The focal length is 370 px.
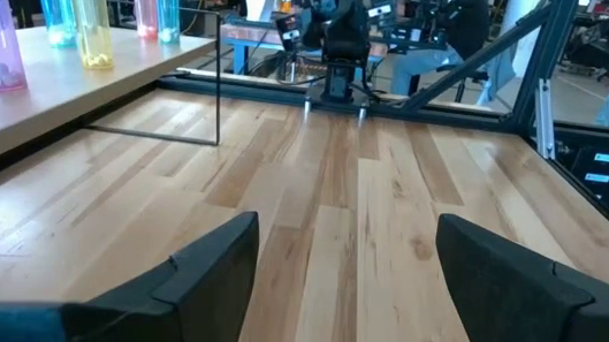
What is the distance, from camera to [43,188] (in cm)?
41.1

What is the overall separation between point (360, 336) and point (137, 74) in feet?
0.884

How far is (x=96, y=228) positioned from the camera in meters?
0.359

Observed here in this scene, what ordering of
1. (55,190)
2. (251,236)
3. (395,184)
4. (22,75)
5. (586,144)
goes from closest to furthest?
(251,236) → (22,75) → (55,190) → (395,184) → (586,144)

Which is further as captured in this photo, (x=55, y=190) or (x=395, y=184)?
(x=395, y=184)

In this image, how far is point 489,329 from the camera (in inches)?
3.14

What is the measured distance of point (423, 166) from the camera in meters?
0.544

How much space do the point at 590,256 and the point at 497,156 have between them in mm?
256

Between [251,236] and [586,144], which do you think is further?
[586,144]

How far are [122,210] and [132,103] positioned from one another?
1.140 feet

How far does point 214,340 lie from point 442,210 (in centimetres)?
40.9

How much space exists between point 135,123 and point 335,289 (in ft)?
1.439

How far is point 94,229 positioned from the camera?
357mm

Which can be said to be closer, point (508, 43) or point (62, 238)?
point (62, 238)

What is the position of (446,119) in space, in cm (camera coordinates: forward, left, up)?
(71.5, -27.7, 10.1)

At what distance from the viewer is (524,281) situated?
68 mm

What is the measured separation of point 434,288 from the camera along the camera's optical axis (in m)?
0.322

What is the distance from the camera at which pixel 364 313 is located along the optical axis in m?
0.292

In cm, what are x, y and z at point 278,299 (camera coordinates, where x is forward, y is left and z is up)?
(29.9, 2.1, -10.3)

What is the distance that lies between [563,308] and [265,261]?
0.964 feet

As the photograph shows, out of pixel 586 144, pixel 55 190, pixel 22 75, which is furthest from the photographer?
pixel 586 144

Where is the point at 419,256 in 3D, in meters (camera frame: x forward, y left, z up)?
(0.361, -0.113, -0.083)

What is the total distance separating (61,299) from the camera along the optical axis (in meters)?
0.283
